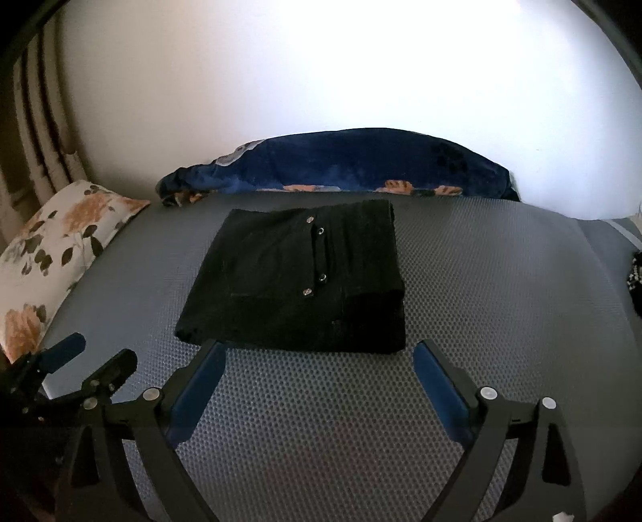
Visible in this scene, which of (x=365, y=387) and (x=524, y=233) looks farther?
(x=524, y=233)

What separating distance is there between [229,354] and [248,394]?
54 mm

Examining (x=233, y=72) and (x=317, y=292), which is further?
(x=233, y=72)

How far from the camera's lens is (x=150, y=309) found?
31.2cm

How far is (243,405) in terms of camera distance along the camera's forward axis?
20.7 cm

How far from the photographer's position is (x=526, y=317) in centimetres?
22.6

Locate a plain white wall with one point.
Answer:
(321, 80)

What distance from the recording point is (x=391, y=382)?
8.27 inches

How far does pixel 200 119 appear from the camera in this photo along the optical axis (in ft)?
1.61

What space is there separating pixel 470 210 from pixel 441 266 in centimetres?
17.8

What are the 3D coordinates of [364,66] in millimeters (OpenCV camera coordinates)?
(88, -401, 354)

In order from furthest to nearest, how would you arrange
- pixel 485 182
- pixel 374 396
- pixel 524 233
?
pixel 485 182, pixel 524 233, pixel 374 396

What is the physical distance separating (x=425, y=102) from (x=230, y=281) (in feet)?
1.58

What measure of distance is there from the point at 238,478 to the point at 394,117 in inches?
23.84

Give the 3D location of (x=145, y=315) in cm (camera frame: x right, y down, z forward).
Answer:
(-26.1, 6.5, 30.3)

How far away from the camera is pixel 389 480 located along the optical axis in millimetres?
144

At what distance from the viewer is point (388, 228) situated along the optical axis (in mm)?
284

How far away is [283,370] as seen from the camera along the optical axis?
232mm
